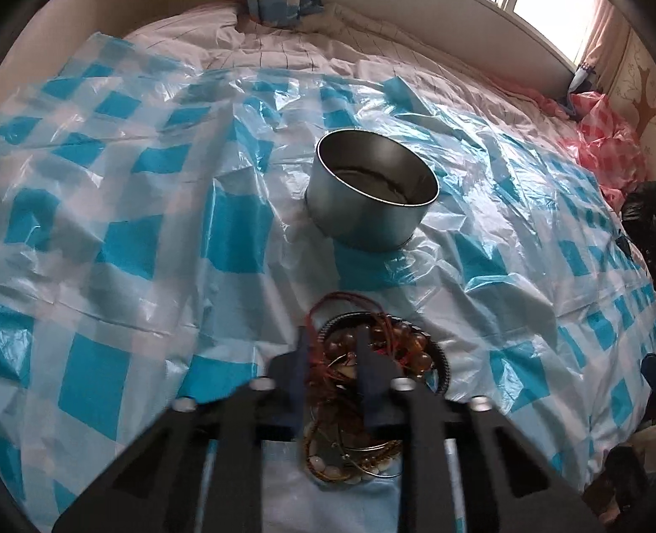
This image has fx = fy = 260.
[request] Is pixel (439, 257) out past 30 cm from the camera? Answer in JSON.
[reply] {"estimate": false}
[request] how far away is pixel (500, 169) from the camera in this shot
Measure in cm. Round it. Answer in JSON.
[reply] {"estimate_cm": 30}
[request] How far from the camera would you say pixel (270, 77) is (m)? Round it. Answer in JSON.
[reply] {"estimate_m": 0.36}
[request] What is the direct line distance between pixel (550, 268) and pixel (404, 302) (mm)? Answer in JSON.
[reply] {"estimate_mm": 217}
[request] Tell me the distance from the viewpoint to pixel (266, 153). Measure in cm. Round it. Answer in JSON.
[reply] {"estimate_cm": 23}
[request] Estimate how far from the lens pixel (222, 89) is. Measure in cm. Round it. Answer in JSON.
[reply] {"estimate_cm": 29}
